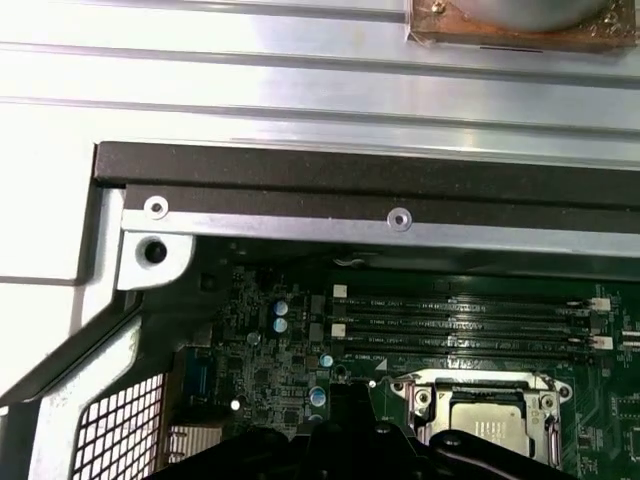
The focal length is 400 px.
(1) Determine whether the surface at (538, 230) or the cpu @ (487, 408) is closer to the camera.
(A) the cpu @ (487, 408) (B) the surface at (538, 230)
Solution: B
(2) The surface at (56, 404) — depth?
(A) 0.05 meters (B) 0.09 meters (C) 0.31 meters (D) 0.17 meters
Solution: B
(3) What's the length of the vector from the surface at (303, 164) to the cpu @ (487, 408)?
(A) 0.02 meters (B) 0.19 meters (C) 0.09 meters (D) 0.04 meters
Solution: B
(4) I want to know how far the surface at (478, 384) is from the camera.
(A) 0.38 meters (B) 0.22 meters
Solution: B
